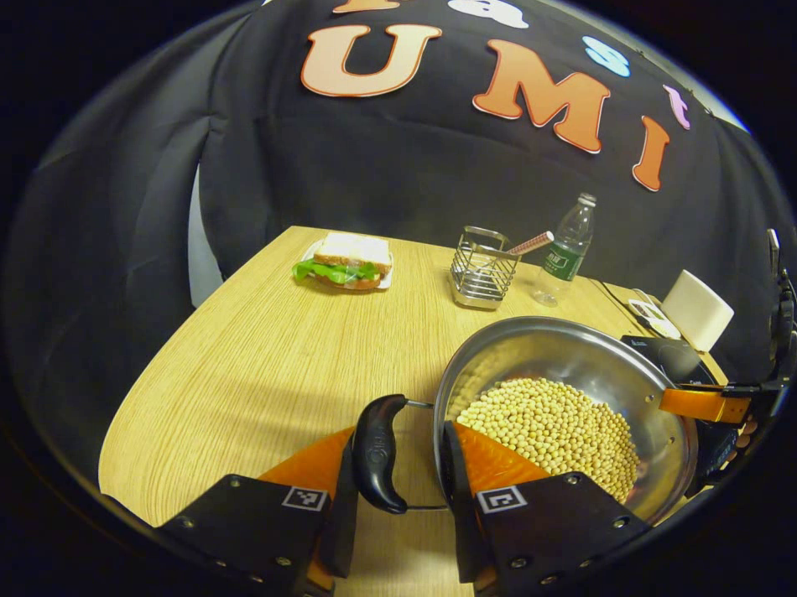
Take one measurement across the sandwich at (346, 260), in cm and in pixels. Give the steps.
Real span ≈ 10.6 cm
Edges: (313, 256), (391, 267)
Span in the image = √((391 − 313)² + (267 − 256)²) = 79 px
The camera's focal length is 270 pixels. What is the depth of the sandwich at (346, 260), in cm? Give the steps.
Distance from the camera = focal length × real span / span in the image = 270 × 10.6 / 79 = 36.2 cm
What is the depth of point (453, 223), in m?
0.655
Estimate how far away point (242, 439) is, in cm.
14.9
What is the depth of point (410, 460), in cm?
16.8
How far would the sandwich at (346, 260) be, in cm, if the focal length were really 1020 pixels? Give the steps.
Distance from the camera = focal length × real span / span in the image = 1020 × 10.6 / 79 = 136.9 cm
